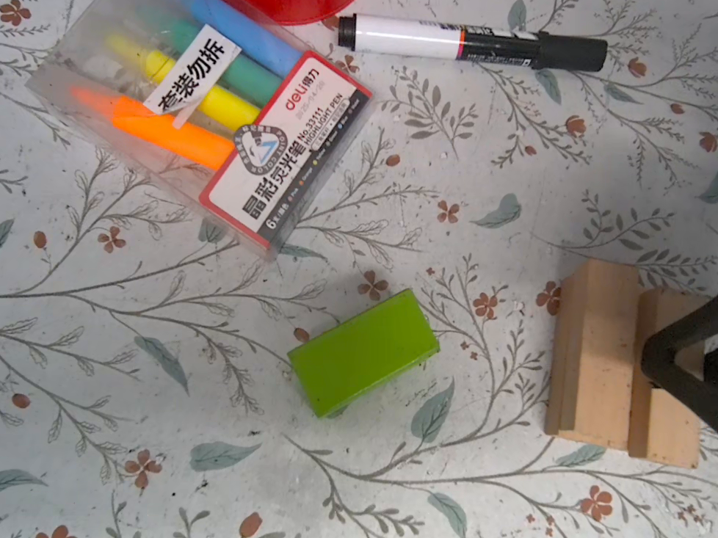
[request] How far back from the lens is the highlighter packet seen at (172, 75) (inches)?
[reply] 9.4 inches
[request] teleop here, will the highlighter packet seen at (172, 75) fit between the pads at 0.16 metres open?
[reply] yes
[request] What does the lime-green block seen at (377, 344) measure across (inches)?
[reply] 1.1 inches
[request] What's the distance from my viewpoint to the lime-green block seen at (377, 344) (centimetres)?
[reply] 21.5 centimetres
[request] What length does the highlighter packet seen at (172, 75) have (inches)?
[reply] 5.5 inches
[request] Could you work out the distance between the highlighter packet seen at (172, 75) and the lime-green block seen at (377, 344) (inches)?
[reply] 6.2 inches
